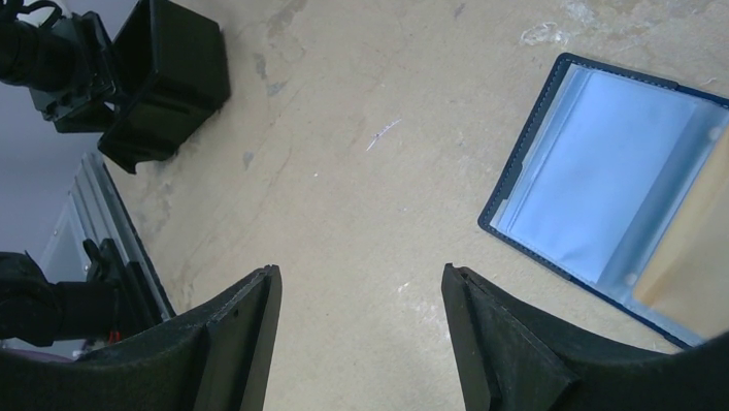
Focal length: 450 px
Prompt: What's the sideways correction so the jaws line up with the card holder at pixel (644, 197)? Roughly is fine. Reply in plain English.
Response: The arm's lateral step to align the jaws with the card holder at pixel (644, 197) is 0.13 meters to the right.

